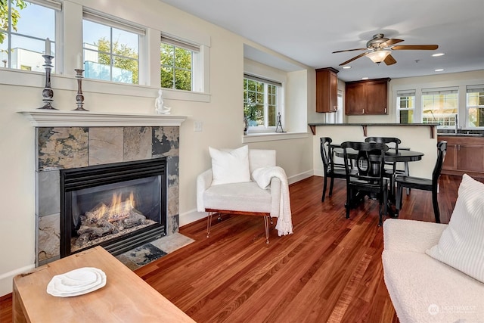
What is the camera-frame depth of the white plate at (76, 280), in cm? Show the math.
Edges: (46, 290), (106, 275)
Physical size across the line of sight ≈ 27.2 cm
Size in the image = √((106 - 46)² + (290 - 275)²) = 62 px
Focal length ≈ 270 px
Depth = focal length · physical size / size in the image = 270 · 27.2 / 62 = 118.5 cm
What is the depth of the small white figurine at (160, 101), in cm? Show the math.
Edges: (158, 90), (170, 114)
Physical size across the line of sight ≈ 26.0 cm
Size in the image = √((170 - 158)² + (114 - 90)²) = 27 px
Depth = focal length · physical size / size in the image = 270 · 26.0 / 27 = 260.0 cm
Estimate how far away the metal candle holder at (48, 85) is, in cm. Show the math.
Edges: (51, 55), (47, 109)
Physical size across the line of sight ≈ 38.1 cm
Size in the image = √((51 - 47)² + (109 - 55)²) = 54 px
Depth = focal length · physical size / size in the image = 270 · 38.1 / 54 = 190.5 cm
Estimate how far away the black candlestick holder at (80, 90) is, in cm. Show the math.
Edges: (81, 68), (81, 111)
Physical size across the line of sight ≈ 32.1 cm
Size in the image = 111 - 68 = 43 px
Depth = focal length · physical size / size in the image = 270 · 32.1 / 43 = 201.6 cm
